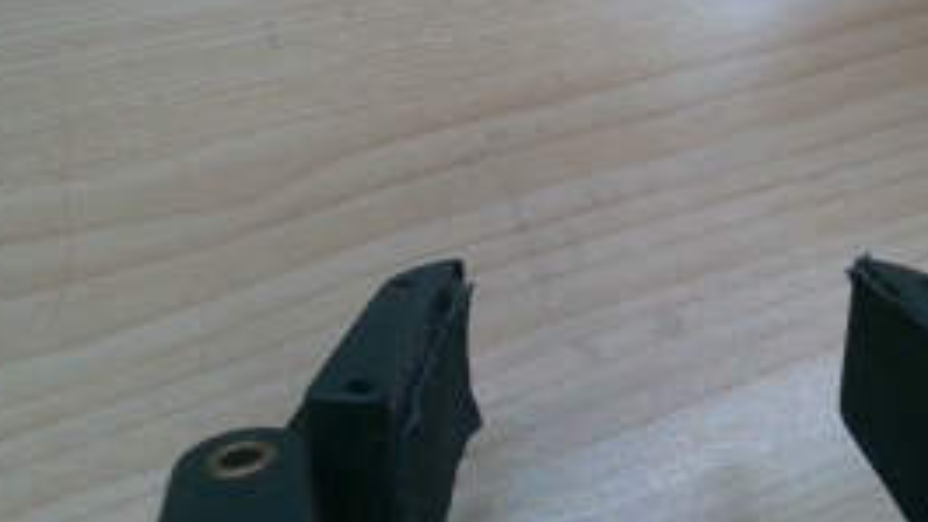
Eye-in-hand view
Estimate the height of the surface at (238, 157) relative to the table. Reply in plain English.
Its height is 0.0 centimeters.

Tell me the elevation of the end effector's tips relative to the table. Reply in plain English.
The drop is 3.4 centimeters.

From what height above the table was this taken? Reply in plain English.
It's 13.1 centimeters up.

